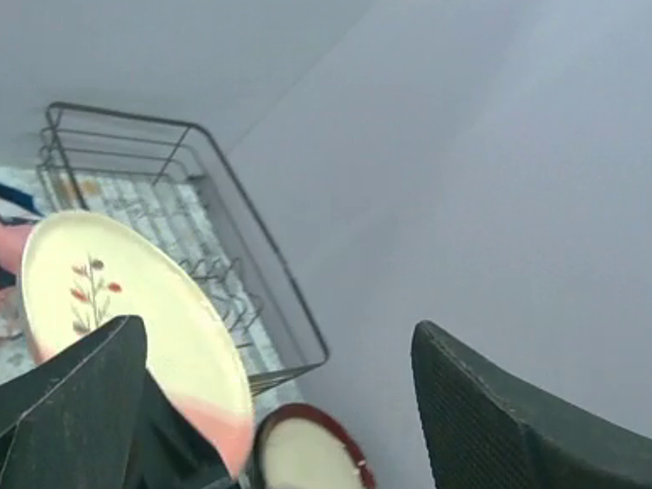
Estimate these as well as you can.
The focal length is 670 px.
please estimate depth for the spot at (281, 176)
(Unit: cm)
102.1

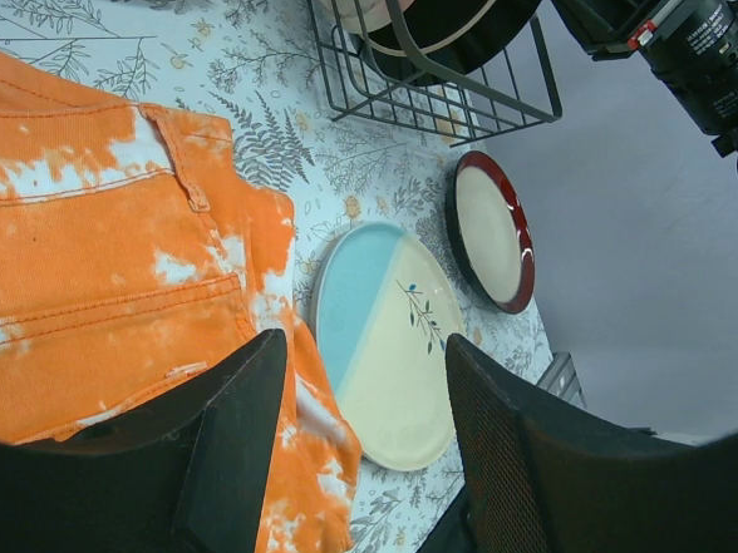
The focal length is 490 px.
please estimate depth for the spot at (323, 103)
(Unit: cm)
42.6

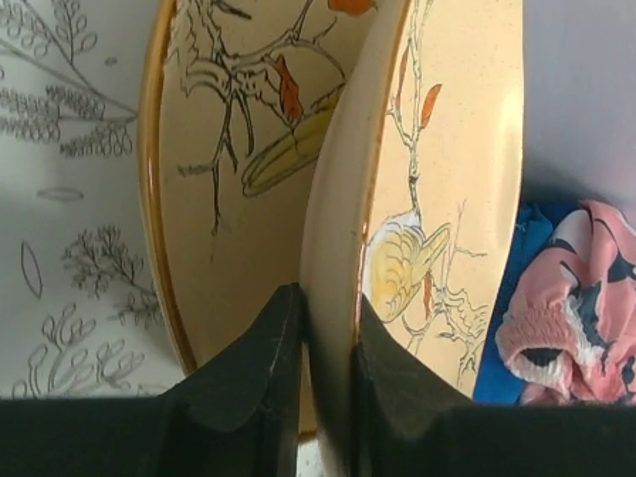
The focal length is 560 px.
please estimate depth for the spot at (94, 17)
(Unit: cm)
12.4

